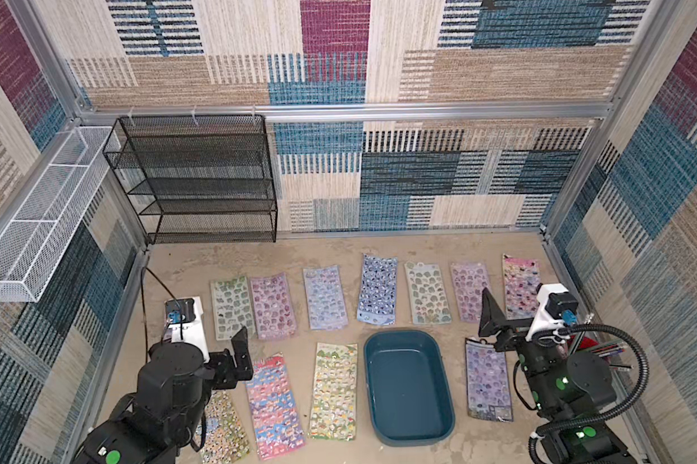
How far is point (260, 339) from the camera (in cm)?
101.4
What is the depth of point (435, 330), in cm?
103.1
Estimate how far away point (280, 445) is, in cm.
85.8
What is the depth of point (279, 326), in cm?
103.4
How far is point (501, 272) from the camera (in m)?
1.129
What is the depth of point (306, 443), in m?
0.865
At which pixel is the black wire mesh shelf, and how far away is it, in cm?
(187, 177), 112.0 cm
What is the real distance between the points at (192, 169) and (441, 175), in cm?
65.2
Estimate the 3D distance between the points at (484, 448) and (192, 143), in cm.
95.2
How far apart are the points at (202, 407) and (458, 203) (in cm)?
92.9
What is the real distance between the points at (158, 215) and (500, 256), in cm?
94.6
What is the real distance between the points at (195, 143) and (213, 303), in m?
0.398
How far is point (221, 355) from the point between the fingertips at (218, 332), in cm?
11.1
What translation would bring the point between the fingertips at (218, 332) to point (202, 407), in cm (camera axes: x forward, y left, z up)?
-14.6, -1.9, -7.5
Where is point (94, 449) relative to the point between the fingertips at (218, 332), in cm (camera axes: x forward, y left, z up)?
-23.8, 6.7, -9.1
